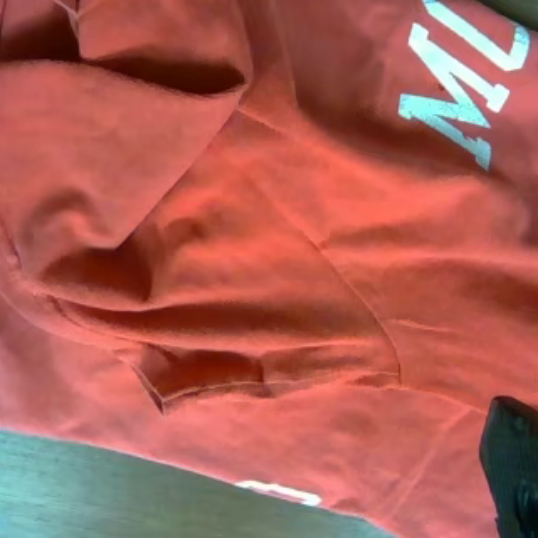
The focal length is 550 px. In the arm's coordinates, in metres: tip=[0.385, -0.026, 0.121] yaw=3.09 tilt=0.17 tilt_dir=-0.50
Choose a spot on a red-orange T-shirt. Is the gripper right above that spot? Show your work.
Red-orange T-shirt: pixel (316, 216)
Going straight down, the gripper lands at: (272, 199)
Gap right in the image ≈ 0.017 m
Gap up in the image ≈ -0.005 m
Image right, in the arm's axes = (cos(yaw), sin(yaw)) = (cos(3.09), sin(3.09)) = (-0.999, 0.052)
Image up, in the arm's axes = (-sin(yaw), cos(yaw)) = (-0.052, -0.999)
Move = gap right * image right + gap up * image up = 0.017 * (-0.999, 0.052) + (-0.005) * (-0.052, -0.999) = (-0.017, 0.006) m
Target = tip + move = (0.385, -0.026) + (-0.017, 0.006) = (0.368, -0.020) m
Length of the move = sqrt((-0.017)^2 + 0.006^2) = 0.018 m
Lined up (within 0.02 m)? 0.018 < 0.02, so yes
